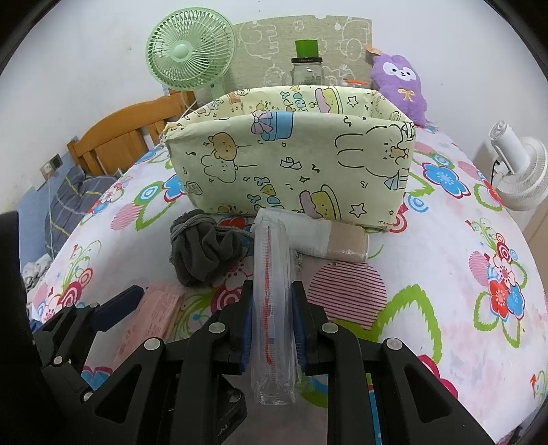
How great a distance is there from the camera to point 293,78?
1.263 ft

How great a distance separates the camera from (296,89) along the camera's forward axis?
0.22m

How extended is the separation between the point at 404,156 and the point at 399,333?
0.384 ft

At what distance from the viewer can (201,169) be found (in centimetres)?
16.1

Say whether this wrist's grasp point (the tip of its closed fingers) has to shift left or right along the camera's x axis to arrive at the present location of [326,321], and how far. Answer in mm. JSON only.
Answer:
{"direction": "right", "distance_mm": 23}

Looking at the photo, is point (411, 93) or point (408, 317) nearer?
point (408, 317)

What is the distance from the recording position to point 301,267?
0.519ft

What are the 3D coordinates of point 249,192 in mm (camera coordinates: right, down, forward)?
(-19, -35, 172)

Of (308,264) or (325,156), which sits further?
(308,264)

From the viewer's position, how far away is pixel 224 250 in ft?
0.49

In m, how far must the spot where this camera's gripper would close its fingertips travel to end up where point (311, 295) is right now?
0.03

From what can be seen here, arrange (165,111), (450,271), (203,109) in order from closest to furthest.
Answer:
(450,271) → (203,109) → (165,111)

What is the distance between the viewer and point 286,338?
0.09m

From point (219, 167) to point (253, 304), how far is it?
4.32 inches

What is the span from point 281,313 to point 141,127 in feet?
2.99

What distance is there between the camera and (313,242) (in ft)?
0.53

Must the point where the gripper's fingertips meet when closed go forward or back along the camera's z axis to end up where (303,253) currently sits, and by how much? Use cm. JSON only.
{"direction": "forward", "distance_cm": 3.5}

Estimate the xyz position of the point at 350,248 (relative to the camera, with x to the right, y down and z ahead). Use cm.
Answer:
(5.9, 1.0, 15.2)

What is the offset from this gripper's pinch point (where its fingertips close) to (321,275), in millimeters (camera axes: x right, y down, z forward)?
(35, -6, 23)

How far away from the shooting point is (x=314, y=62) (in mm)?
341

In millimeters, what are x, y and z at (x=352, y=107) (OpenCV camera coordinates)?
(99, -157, 214)

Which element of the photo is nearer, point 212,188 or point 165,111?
point 212,188

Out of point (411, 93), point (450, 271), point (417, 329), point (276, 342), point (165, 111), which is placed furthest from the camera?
point (165, 111)

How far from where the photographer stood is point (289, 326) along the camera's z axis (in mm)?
96

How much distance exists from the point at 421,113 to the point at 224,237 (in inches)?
20.49

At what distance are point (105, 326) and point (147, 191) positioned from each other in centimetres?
23.0
